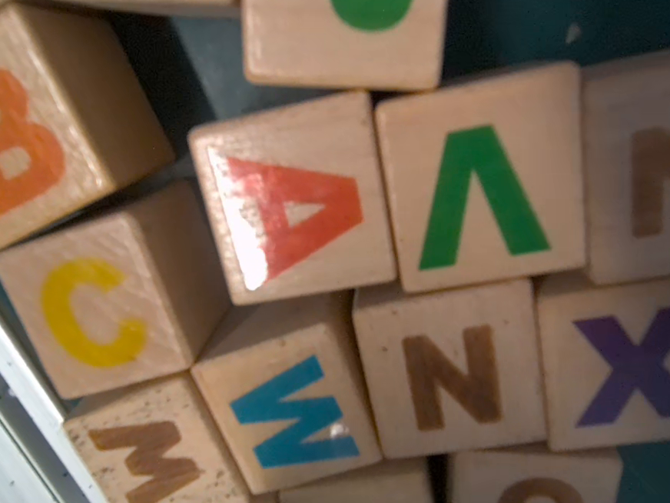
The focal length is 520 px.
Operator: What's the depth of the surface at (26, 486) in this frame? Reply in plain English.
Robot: I'd say 5.6 inches.
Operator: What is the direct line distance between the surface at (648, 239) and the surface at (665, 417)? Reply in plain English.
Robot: I'd say 1.2 inches.
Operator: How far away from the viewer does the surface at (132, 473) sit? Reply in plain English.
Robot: It's roughly 4.0 inches from the lens.
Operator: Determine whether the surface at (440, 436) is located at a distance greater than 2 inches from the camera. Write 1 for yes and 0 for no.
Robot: 1
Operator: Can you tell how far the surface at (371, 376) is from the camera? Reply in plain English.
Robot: Looks like 3.6 inches.
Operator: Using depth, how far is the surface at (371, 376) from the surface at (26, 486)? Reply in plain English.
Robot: About 4.6 inches, straight-line.
